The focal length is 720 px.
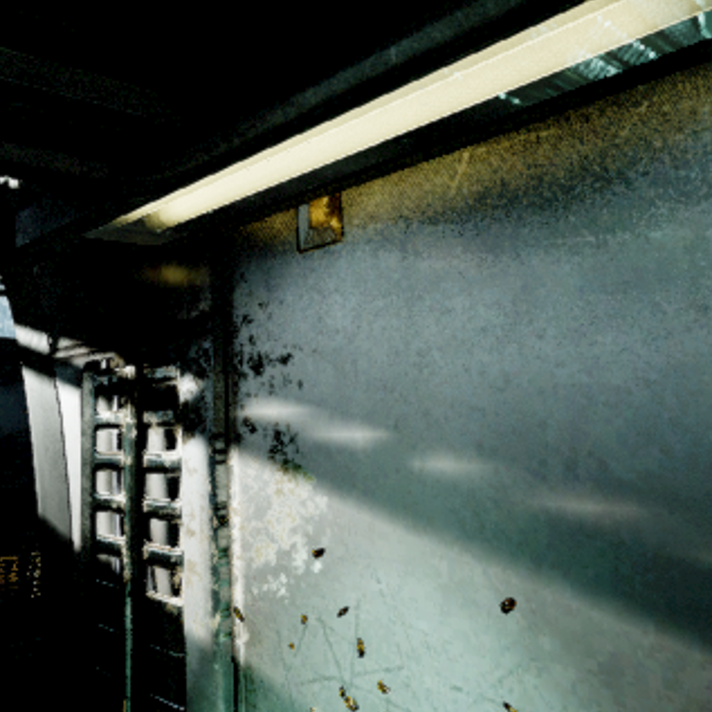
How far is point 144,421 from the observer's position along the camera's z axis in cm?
209

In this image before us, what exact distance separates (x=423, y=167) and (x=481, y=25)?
1.61ft

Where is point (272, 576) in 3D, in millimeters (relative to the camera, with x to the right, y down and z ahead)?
(-196, 489, 1695)

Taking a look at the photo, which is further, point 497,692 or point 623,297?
point 497,692

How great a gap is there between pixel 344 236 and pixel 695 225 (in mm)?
699

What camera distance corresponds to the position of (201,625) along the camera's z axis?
1.83m

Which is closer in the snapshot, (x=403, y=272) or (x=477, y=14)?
(x=477, y=14)

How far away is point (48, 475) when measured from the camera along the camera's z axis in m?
2.46

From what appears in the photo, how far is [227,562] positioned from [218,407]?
0.37 m

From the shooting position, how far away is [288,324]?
1.67 metres

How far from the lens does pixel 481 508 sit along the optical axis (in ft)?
4.33

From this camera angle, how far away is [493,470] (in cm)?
130

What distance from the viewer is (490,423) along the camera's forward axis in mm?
1305

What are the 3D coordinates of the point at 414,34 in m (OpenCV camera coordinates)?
(0.08, -0.43, 0.92)

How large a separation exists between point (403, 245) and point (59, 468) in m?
1.57

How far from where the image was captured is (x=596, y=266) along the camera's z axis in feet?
3.84

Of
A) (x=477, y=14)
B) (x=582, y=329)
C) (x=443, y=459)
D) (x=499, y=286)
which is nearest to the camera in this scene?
(x=477, y=14)

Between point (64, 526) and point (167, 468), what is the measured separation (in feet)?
1.99

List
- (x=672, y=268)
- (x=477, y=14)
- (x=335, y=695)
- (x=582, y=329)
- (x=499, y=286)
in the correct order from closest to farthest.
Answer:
(x=477, y=14), (x=672, y=268), (x=582, y=329), (x=499, y=286), (x=335, y=695)

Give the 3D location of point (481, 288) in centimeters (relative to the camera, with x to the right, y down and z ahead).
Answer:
(22, -13, 131)

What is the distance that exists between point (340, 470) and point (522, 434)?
437mm

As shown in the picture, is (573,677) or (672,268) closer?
(672,268)

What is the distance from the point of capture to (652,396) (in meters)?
1.12
